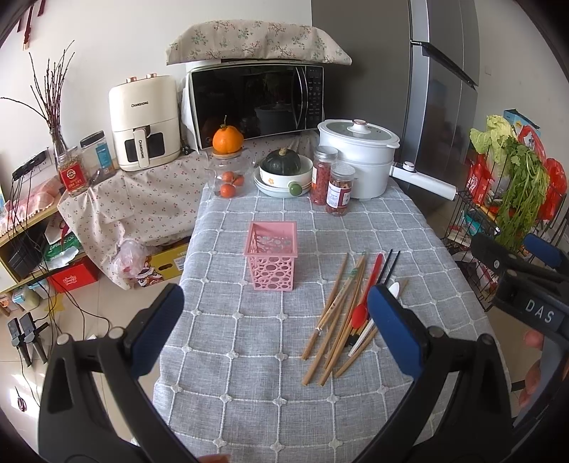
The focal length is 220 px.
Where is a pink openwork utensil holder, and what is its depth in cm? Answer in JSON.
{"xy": [271, 256], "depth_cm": 30.4}
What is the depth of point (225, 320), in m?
0.321
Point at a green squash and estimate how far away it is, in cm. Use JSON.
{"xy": [284, 167], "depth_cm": 55.6}
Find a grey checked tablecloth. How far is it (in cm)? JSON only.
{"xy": [248, 356], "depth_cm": 27.3}
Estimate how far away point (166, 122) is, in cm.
55.7
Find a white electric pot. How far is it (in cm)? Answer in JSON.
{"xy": [359, 156], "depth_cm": 48.5}
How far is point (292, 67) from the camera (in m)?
0.560
